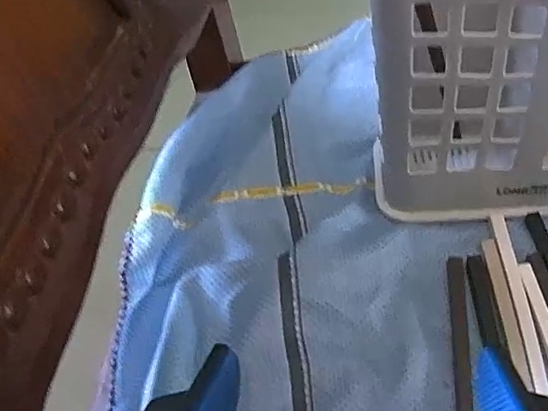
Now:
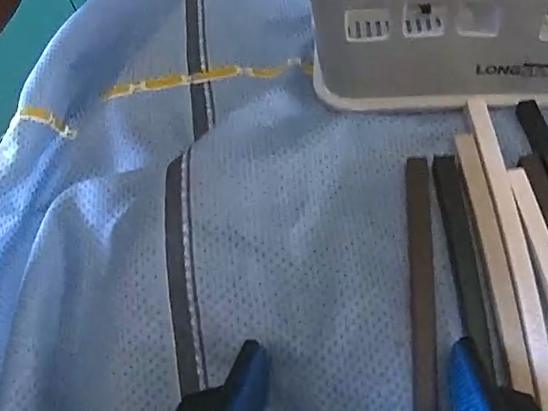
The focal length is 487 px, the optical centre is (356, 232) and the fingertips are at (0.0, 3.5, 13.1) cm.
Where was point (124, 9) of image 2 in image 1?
[221, 126]
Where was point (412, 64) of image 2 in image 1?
[452, 189]
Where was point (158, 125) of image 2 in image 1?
[261, 227]
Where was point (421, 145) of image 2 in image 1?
[458, 247]
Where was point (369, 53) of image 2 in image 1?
[423, 182]
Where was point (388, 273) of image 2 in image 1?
[437, 338]
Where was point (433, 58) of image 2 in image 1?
[467, 184]
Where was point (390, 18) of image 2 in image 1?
[439, 158]
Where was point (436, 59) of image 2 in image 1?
[469, 185]
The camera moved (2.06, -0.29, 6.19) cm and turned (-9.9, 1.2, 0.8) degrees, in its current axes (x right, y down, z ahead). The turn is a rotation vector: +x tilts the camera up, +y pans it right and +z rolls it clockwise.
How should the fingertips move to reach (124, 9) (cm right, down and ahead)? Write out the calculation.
Same point in image 1: (221, 126)
Lens distortion: too large to triangulate
Estimated depth ≈ 17.6 cm
Right of the camera ≈ -9.9 cm
Down from the camera ≈ -9.6 cm
From the fingertips = (right, down, depth) − fingertips = (-9.9, -9.6, 17.6) − (0.0, 3.5, 13.1) = (-9.9, -13.1, 4.5) cm
If I closed now, would that point be between the fingertips? no
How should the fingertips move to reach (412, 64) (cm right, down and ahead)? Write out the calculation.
Same point in image 1: (452, 189)
Lens distortion: too large to triangulate
Estimated depth ≈ 15.2 cm
Right of the camera ≈ 1.9 cm
Down from the camera ≈ -5.5 cm
From the fingertips = (right, down, depth) − fingertips = (1.9, -5.5, 15.2) − (0.0, 3.5, 13.1) = (1.9, -9.0, 2.1) cm
If I closed now, would that point be between the fingertips? no
